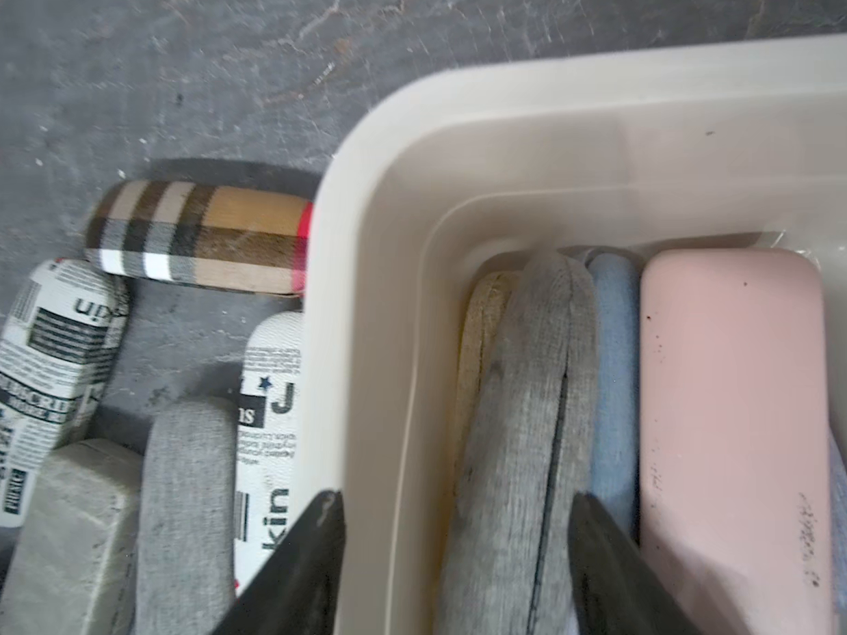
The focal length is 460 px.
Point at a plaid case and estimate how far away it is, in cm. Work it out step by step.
Position in the image: (178, 232)
Endpoints: (192, 284), (203, 185)
Apparent span = √((203 - 192)² + (284 - 185)²) = 100 px
Real span ≈ 5.7 cm
Distance = focal length × real span / apparent span = 460 × 5.7 / 100 = 26.2 cm
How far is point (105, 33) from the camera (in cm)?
34.6
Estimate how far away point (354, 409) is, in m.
0.11
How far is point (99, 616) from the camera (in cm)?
26.1
